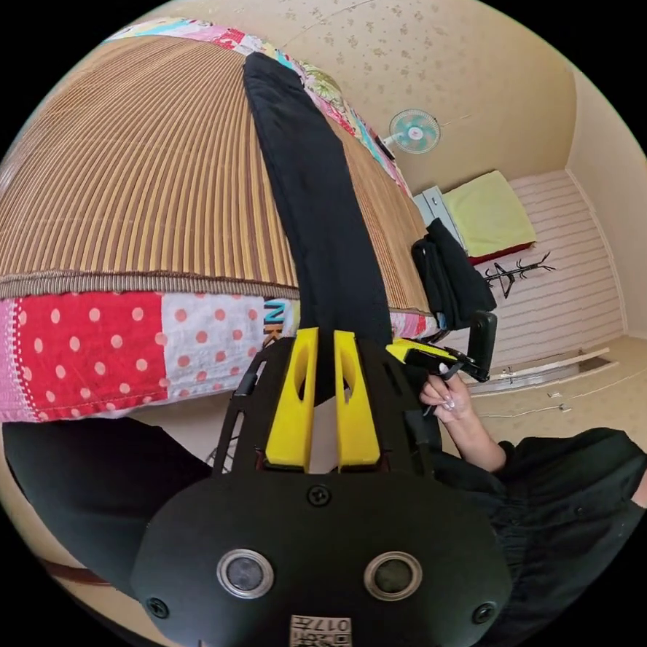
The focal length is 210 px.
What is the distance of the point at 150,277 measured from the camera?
12.5 cm

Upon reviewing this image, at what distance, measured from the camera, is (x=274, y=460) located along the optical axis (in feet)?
0.19

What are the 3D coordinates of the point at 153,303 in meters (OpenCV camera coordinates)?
(-0.131, -0.017, 0.128)

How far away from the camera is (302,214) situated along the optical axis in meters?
0.27

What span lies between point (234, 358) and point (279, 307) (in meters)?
0.07

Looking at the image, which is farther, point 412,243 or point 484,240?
point 484,240

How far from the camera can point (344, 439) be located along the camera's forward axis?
65 millimetres

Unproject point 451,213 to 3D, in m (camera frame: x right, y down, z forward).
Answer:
(1.565, -1.394, 2.061)

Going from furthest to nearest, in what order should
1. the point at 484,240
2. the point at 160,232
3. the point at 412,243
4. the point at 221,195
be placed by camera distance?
the point at 484,240, the point at 412,243, the point at 221,195, the point at 160,232

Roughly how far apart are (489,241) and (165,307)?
9.594ft

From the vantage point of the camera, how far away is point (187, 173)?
162 millimetres

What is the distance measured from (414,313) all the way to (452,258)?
43.5cm

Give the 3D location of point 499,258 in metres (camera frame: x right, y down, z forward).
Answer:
(2.264, -0.885, 2.010)

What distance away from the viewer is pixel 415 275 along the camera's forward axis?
2.620ft

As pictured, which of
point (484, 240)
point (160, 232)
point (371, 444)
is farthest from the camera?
point (484, 240)

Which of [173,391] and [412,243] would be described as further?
[412,243]

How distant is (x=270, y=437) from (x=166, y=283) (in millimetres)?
145

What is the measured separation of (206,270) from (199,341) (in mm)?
62

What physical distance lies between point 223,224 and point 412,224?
3.803ft

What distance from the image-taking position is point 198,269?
15.9 centimetres

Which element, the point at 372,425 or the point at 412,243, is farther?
the point at 412,243

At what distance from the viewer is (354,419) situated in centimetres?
7.1

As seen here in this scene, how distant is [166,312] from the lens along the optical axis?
0.446 feet
